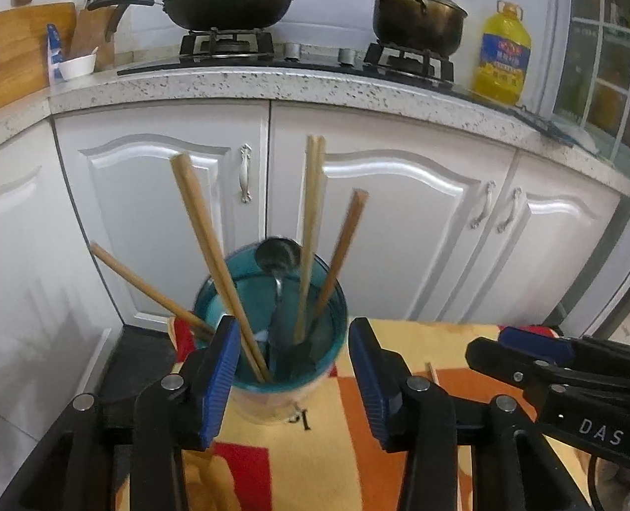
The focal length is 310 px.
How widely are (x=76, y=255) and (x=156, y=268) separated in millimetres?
207

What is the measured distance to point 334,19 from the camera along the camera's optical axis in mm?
746

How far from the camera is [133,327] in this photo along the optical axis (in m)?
0.83

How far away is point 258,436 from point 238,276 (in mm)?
160

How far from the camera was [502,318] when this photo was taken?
0.77 meters

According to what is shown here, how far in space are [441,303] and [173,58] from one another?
2.912ft

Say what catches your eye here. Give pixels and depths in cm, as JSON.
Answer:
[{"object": "wok", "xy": [227, 8], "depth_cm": 46.3}, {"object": "oil bottle", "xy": [501, 57], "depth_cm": 65.4}, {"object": "patterned cloth", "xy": [322, 476], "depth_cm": 23.4}, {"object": "metal spoon", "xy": [279, 257], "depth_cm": 25.2}, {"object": "pot", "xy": [416, 18], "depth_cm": 47.8}, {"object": "speckled countertop", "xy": [247, 82], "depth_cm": 37.8}]

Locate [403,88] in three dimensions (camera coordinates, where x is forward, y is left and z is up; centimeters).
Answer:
(38.9, -13.3, 24.4)

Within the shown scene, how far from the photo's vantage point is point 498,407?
69mm

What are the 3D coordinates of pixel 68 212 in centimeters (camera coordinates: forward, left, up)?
(51.1, 54.1, 9.5)

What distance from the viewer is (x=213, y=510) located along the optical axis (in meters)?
0.19

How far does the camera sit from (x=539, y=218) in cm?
54.5

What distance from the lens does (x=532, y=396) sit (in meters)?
0.10

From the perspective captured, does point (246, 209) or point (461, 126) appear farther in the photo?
point (246, 209)

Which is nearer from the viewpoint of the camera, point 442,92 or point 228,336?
point 228,336

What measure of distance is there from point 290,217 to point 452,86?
494 mm

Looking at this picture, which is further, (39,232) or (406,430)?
(39,232)

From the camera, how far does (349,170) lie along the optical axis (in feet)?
1.63
